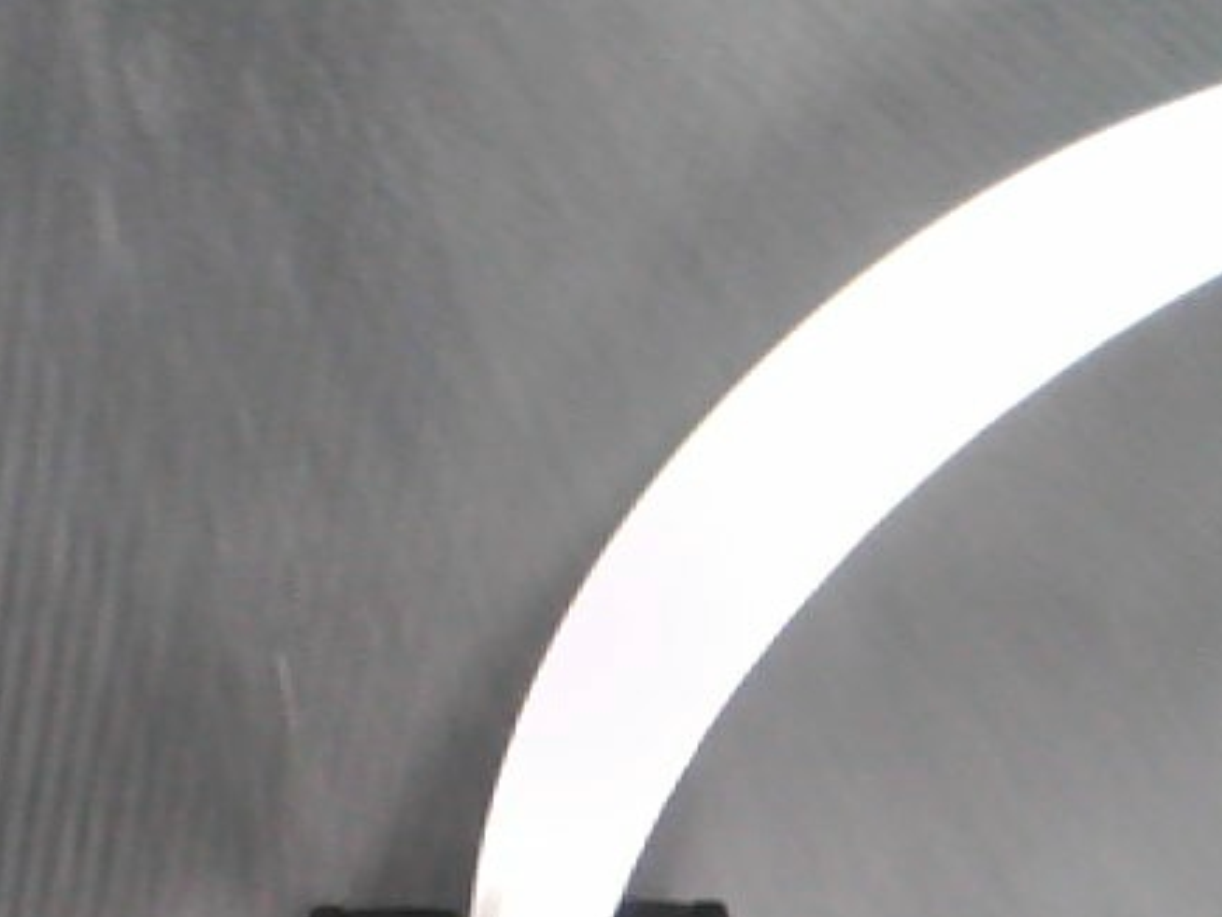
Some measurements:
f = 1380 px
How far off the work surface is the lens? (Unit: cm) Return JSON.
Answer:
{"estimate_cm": 11.7}
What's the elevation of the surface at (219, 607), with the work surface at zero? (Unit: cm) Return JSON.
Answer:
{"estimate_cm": 0.0}
